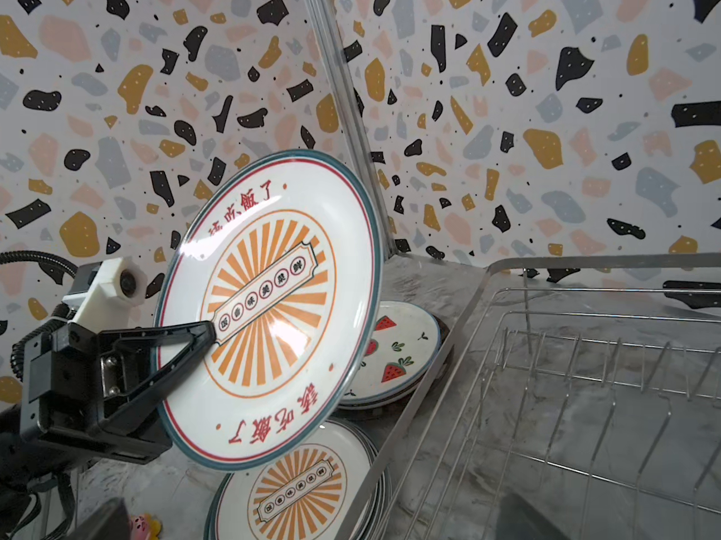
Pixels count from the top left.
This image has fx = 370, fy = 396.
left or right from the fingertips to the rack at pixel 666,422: Right
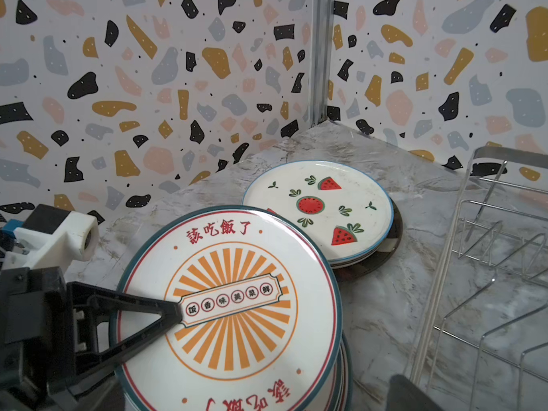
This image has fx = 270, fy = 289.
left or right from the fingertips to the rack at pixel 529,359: Right
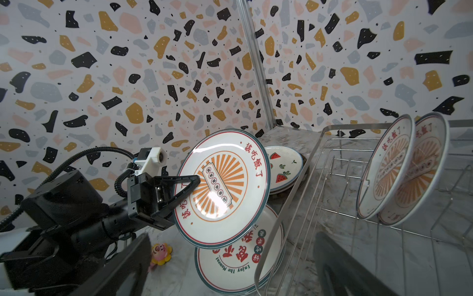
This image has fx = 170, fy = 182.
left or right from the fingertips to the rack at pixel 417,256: Right
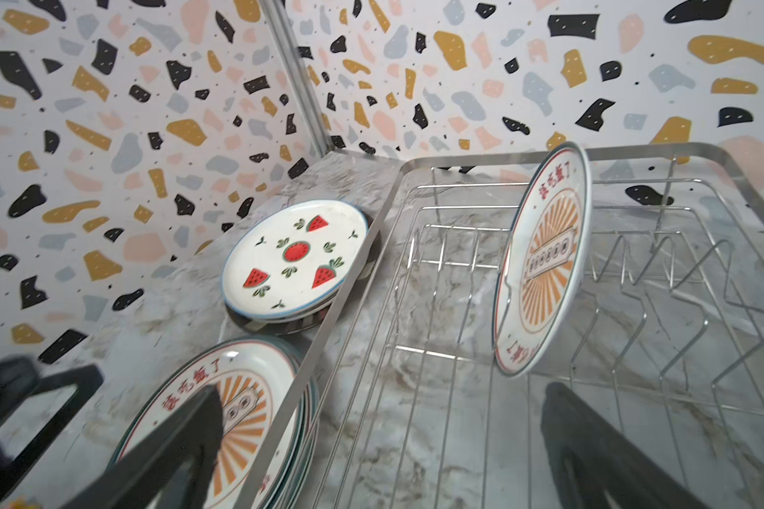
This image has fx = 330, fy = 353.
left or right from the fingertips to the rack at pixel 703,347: Right
